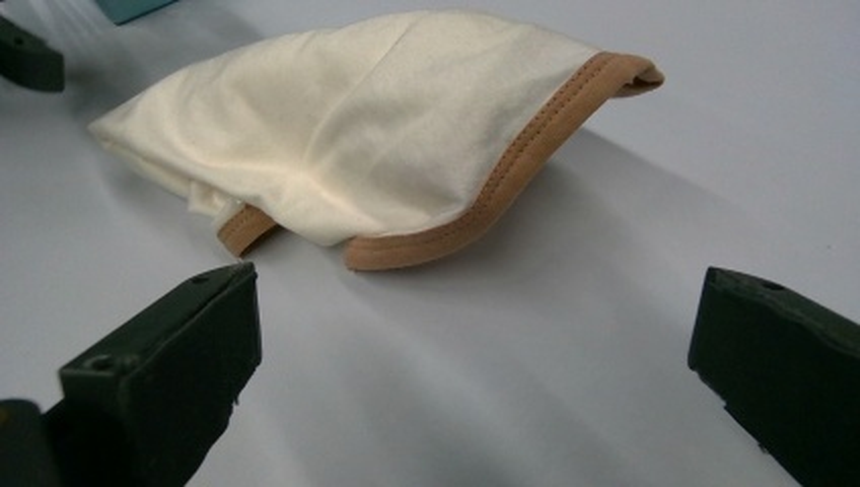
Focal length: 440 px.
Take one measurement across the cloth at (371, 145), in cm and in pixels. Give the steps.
Physical size ≈ 19.4 cm
Edges: (168, 187), (649, 90)
Size in the image = √((649 - 168)² + (187 - 90)²) = 491 px
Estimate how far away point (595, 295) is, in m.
0.150
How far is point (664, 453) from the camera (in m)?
0.120
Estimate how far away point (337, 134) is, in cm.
15.3
